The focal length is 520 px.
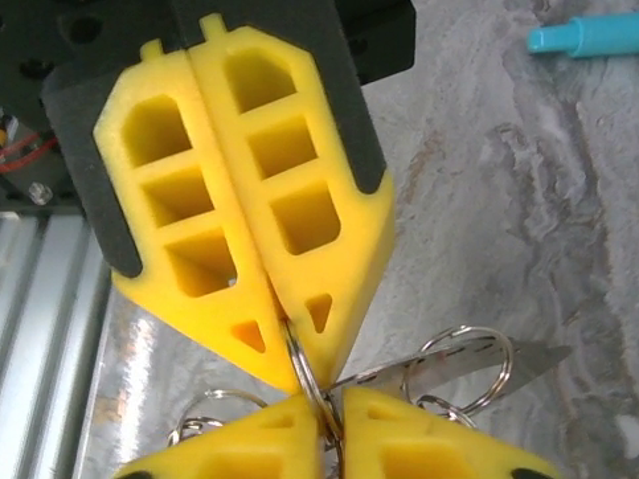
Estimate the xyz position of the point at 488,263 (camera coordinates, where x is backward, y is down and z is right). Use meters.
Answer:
(-0.327, 0.015, 0.108)

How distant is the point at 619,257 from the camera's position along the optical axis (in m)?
0.329

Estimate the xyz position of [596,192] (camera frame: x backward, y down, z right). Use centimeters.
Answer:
(-35.6, -3.3, 19.4)

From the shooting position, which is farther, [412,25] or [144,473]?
[412,25]

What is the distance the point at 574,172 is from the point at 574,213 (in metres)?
0.037

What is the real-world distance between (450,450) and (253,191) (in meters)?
0.050

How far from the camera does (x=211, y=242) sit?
0.091 metres

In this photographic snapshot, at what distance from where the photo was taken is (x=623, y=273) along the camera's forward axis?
0.324 metres

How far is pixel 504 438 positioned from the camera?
0.274 metres

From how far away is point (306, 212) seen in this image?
0.092 m

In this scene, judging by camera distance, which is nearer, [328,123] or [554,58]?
[328,123]

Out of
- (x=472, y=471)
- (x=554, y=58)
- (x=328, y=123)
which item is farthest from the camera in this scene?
(x=554, y=58)

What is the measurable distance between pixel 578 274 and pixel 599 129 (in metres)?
0.134

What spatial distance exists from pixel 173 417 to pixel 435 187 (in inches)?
8.68

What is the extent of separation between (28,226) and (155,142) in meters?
0.296

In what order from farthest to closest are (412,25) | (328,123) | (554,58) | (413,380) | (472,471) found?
1. (554,58)
2. (413,380)
3. (412,25)
4. (328,123)
5. (472,471)

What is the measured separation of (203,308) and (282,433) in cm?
2.6

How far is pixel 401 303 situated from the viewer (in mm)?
313

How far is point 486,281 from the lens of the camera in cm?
32.1

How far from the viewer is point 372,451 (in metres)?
0.070

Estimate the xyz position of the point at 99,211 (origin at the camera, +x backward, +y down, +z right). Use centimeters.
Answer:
(-8.9, -0.5, -3.8)

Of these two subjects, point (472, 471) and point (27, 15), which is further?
point (27, 15)

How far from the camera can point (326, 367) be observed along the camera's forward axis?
9.0cm
